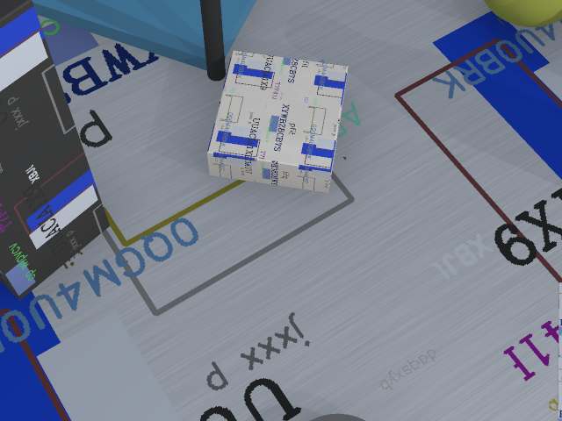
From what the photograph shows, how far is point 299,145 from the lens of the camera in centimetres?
53.5

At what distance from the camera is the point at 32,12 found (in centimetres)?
36.6

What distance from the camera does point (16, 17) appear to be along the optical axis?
36.1 centimetres

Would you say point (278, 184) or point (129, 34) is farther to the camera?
point (129, 34)

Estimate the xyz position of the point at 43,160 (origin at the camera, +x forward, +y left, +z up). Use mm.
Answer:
(440, 121, 25)

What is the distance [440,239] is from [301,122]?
11.3cm

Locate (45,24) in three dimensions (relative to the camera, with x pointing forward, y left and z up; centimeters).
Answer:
(61.6, 16.8, 13.3)

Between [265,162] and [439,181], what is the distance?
0.115 meters

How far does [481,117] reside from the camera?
58.1 cm

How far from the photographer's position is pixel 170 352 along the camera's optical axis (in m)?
0.499

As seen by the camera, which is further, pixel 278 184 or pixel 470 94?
pixel 470 94

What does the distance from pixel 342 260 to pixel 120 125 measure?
0.572ft

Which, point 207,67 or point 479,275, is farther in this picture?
point 207,67

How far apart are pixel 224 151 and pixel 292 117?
0.050m

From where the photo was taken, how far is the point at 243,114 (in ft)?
1.791

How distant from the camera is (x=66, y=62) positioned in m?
0.600

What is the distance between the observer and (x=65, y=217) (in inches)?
19.35
